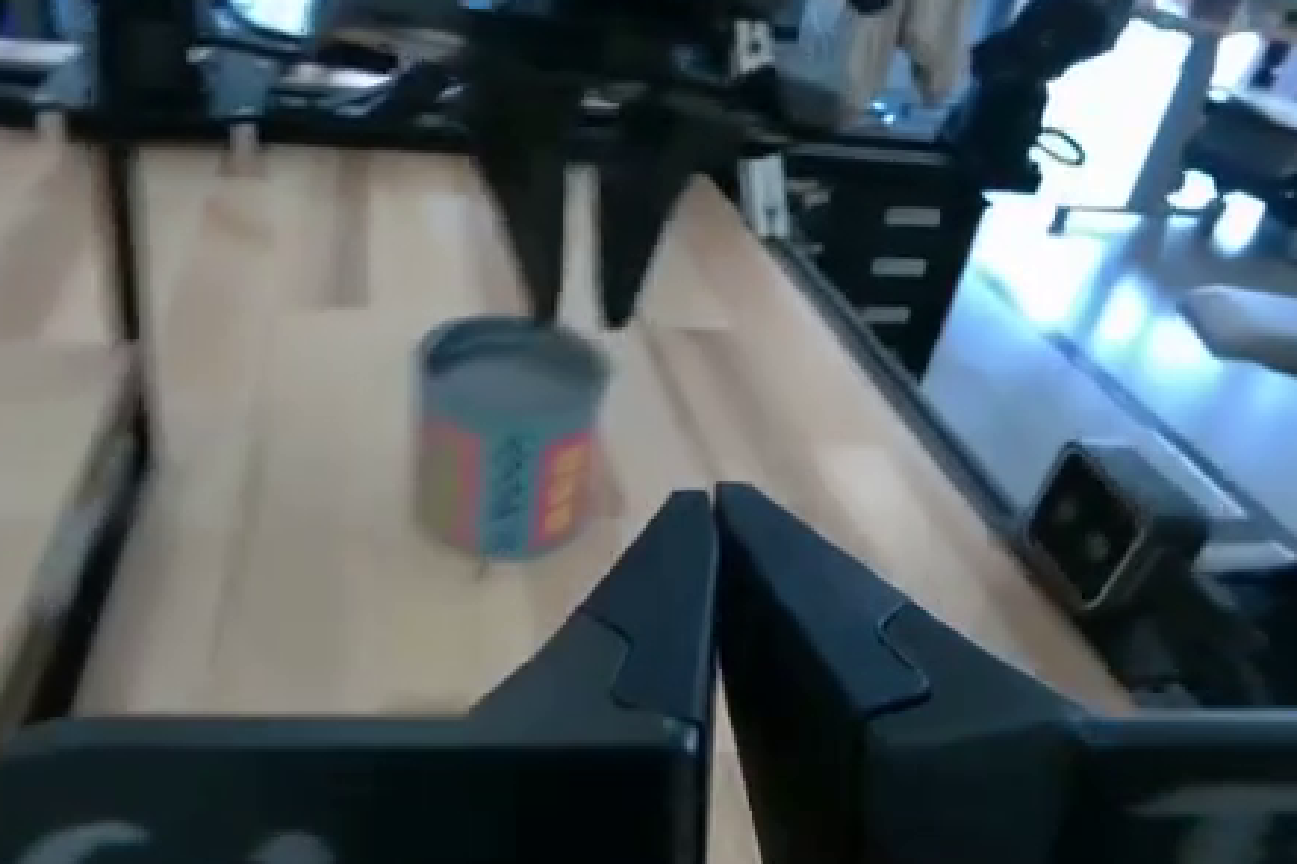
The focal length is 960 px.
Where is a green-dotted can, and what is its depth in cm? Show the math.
Position in the image: (514, 375)
Edge pixels: (511, 316), (511, 558)
Apparent span = 558 - 316 = 242 px
Physical span: about 8.1 cm
Distance from the camera = focal length * physical span / apparent span = 960 * 8.1 / 242 = 32.1 cm
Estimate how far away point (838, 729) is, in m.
0.06
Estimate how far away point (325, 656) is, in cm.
27.6
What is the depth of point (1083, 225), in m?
3.28
